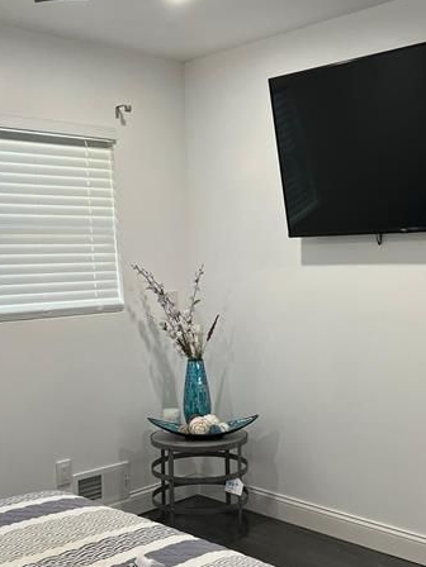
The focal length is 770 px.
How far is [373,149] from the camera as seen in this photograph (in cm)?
334

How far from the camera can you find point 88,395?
12.7 ft

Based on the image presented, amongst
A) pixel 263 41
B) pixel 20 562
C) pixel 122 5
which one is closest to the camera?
pixel 20 562

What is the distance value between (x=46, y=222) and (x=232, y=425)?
1.35m

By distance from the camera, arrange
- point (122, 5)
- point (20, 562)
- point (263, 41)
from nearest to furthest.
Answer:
point (20, 562), point (122, 5), point (263, 41)

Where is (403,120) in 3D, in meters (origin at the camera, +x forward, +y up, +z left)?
(3.21, 0.67, -0.79)

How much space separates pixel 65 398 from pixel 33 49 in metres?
1.66

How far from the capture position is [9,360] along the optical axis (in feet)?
11.7

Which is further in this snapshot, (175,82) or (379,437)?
(175,82)

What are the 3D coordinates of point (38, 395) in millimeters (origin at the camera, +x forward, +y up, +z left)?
(3672, -541, 839)

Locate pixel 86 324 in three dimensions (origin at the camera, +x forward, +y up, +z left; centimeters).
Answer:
(388, -21, 64)

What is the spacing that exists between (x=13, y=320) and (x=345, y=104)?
1.79 metres

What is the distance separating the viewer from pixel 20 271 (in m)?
3.63

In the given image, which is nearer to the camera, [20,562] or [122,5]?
[20,562]

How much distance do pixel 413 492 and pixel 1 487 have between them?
1.90 meters

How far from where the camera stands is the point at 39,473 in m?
3.66

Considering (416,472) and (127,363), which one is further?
(127,363)

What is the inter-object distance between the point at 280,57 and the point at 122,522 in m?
2.47

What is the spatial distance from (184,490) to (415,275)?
6.23 ft

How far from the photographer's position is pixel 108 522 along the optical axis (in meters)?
2.34

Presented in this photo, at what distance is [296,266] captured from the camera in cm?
387

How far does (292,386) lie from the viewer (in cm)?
392

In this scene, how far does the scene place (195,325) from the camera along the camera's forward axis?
3.98 m
